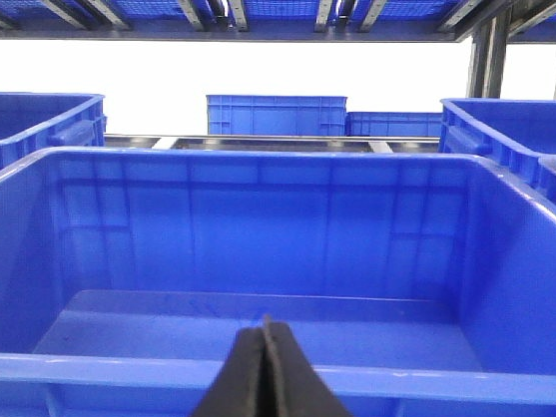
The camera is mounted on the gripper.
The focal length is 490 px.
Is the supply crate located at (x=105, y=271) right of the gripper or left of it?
left

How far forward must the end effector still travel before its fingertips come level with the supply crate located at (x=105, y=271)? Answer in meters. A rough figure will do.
0.38

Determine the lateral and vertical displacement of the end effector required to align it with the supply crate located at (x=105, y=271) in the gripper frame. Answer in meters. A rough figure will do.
0.17 left, 0.16 down

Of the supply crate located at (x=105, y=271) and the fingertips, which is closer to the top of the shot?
the supply crate located at (x=105, y=271)

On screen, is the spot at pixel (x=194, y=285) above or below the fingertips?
above

